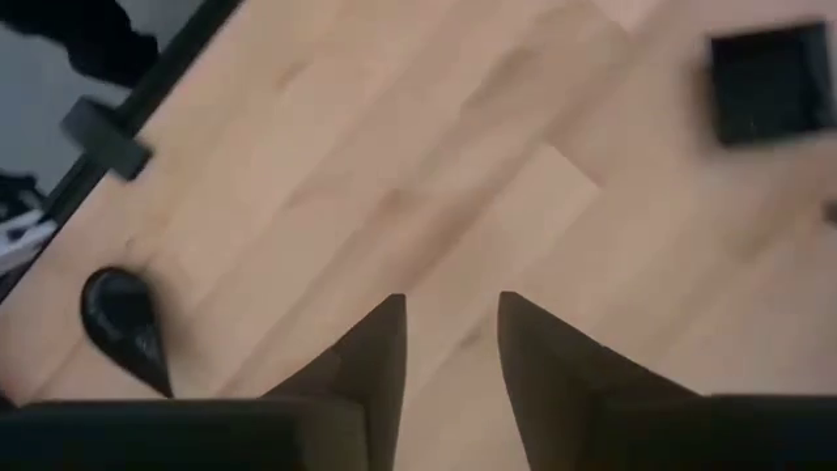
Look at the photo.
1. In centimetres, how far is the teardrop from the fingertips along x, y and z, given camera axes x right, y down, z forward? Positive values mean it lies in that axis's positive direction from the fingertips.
(-18.7, 3.2, 14.9)
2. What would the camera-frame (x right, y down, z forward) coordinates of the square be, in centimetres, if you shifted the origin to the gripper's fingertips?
(18.5, -10.3, 12.5)
